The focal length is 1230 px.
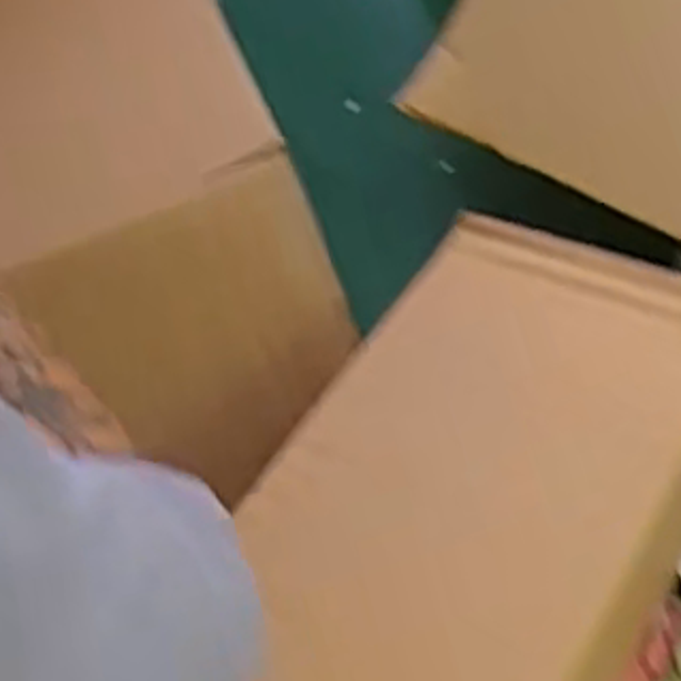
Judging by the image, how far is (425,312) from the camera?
2.068 ft

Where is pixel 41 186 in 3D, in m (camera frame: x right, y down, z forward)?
(-0.249, -0.132, 1.063)

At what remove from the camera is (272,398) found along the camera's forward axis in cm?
79.7

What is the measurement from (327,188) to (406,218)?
87 millimetres

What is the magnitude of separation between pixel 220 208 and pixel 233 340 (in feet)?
0.33

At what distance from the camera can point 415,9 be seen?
1305 millimetres

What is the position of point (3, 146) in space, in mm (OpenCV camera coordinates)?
(-276, -163, 1043)

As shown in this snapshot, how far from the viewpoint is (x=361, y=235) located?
1042mm

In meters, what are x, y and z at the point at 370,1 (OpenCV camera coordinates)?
(0.031, -0.373, 1.321)

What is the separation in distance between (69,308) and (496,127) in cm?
36.0

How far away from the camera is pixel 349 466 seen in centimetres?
60.0

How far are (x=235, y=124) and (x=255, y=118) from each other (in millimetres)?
18

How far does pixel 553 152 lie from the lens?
0.93m

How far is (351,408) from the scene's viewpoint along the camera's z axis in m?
0.61

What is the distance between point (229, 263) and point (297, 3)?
71.2 centimetres

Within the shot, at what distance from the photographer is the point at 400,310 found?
2.086 ft

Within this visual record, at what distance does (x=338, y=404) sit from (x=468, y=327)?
0.244 ft

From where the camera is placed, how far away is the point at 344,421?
0.61m
